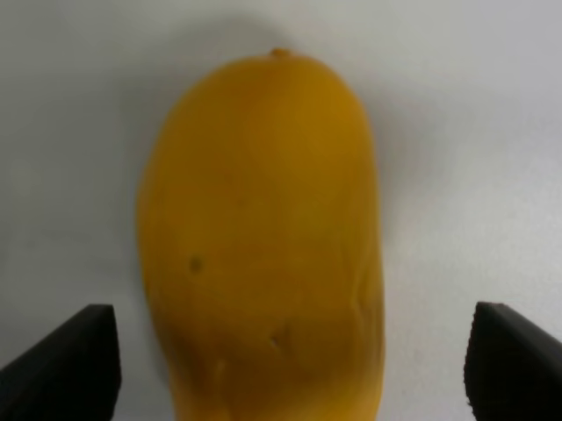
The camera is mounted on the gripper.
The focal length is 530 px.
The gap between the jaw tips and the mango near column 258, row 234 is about 2.8 centimetres.
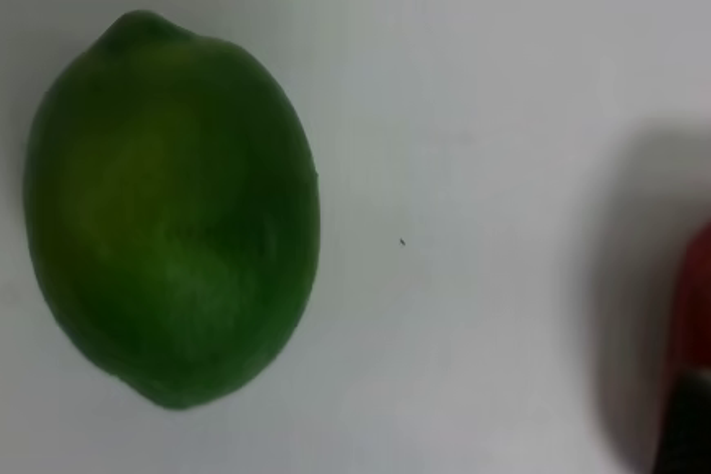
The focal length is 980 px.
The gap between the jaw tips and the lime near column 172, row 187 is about 6.8 centimetres.
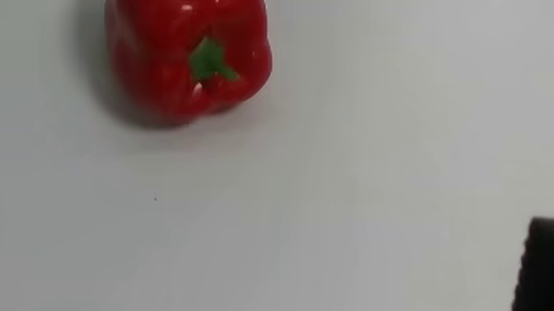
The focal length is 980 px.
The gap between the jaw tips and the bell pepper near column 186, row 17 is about 30.2 centimetres.
